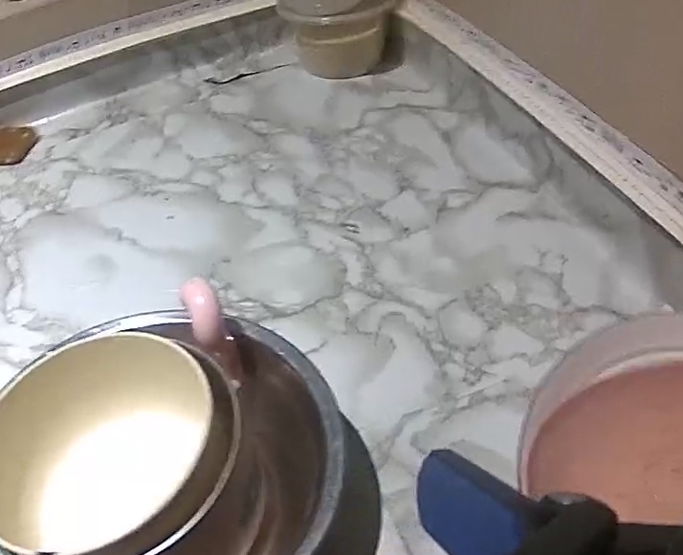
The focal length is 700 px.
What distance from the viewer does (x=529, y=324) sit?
0.436 meters

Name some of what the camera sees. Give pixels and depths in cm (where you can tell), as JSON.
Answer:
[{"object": "white plate", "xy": [673, 327], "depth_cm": 37.8}, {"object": "cream bowl", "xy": [100, 460]}, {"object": "steel bowl", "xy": [299, 432], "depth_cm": 33.7}]

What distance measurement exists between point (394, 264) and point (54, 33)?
1.419ft

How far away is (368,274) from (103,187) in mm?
256

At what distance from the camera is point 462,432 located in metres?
0.382

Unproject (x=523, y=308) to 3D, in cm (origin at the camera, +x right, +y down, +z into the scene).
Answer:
(11.7, 1.9, 44.6)

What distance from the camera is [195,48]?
2.317ft

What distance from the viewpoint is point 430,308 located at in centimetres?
45.1

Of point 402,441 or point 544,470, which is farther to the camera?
point 402,441

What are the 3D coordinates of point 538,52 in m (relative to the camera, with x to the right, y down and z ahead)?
(0.154, -0.167, 0.508)

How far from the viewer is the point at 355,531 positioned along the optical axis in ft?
1.126

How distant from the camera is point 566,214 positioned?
0.507 m

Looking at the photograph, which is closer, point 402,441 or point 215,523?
point 215,523

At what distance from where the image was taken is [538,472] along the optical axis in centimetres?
31.1

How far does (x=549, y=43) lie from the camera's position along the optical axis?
487mm

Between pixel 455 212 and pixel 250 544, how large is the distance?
12.12 inches

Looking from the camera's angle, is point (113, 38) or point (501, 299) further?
point (113, 38)

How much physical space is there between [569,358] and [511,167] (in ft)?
0.755
